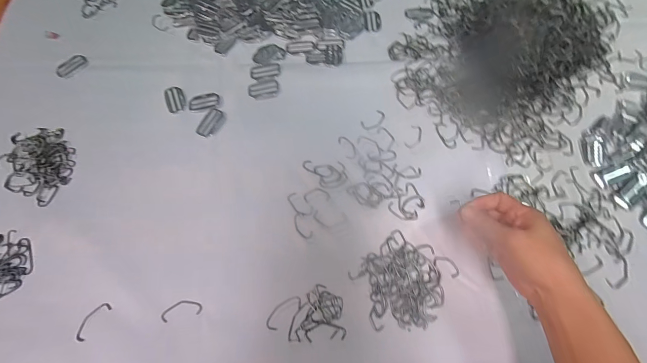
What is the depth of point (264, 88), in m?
0.443
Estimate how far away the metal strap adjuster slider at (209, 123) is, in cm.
42.6
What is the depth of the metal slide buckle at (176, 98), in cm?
44.3
